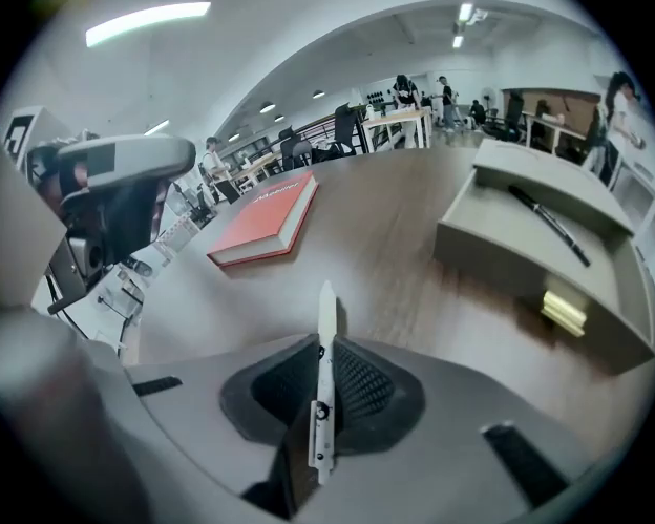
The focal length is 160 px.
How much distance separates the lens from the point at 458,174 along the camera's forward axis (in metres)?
0.206

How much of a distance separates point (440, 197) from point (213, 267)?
41.2 centimetres

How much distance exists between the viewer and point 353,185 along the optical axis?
0.977ft

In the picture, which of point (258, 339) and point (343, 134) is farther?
point (343, 134)

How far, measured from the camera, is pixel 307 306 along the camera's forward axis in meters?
0.147

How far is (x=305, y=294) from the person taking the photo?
15.7 centimetres

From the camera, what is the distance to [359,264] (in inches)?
6.26

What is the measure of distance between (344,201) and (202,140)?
226.36 inches

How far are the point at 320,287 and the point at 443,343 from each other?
114mm

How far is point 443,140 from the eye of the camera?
7.744 ft

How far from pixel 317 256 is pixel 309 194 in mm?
180

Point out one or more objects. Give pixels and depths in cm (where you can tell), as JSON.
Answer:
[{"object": "thin white strip", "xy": [326, 308], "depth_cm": 13.0}, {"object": "black pen", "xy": [550, 223]}]

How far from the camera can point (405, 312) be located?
11.1 centimetres

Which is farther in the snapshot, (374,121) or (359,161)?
(374,121)

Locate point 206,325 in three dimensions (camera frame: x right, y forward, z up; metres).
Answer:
(-0.165, 0.177, -0.086)

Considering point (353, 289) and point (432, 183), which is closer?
point (353, 289)

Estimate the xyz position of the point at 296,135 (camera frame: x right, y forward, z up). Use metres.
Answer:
(-0.503, 2.146, 2.047)

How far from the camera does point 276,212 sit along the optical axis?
0.239 metres
